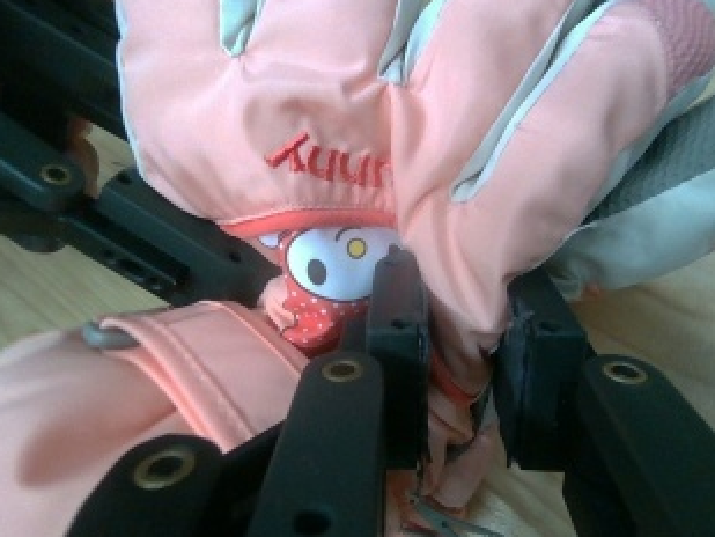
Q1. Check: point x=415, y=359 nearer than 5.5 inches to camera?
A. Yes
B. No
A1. A

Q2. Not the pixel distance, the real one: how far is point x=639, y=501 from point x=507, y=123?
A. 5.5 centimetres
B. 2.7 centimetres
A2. A

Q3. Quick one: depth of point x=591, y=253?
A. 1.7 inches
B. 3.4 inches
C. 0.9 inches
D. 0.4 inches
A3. B

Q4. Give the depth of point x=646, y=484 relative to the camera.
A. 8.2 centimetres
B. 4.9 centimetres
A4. B

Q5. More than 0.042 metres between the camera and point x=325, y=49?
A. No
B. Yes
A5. B

